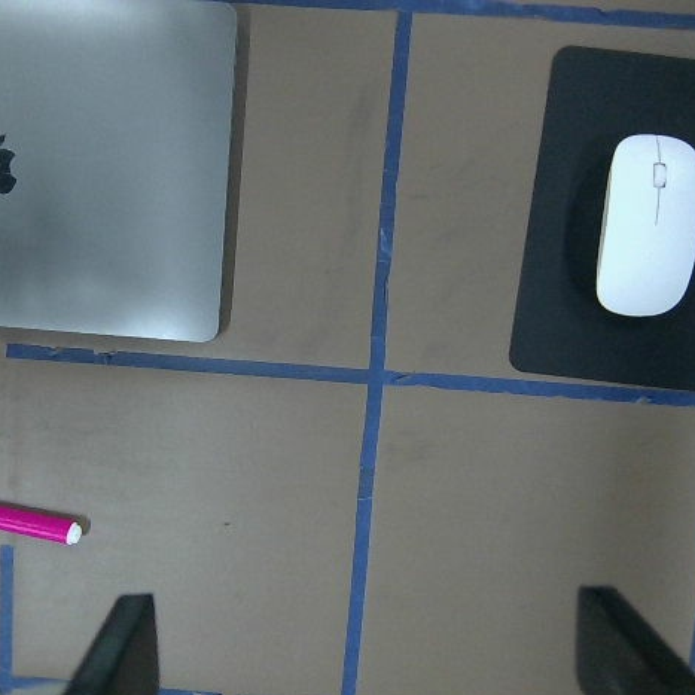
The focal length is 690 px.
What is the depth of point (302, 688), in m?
0.488
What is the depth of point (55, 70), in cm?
43.8
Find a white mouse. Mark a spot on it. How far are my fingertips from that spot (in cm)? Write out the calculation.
Where the fingertips would meet: at (362, 606), depth ≈ 16.0 cm
White mouse: at (654, 192), depth ≈ 42.0 cm
Ahead = object depth − fingertip depth = 42.0 − 16.0 = 26.0 cm
Right of the fingertips ≈ 19.7 cm
Down from the fingertips ≈ -15.8 cm
Total distance = √(ahead² + right² + down²) = √(26.0² + 19.7² + (-15.8)²) = 36.2 cm
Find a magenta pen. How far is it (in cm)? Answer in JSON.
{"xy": [12, 520], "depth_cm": 47.3}
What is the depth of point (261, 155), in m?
0.447
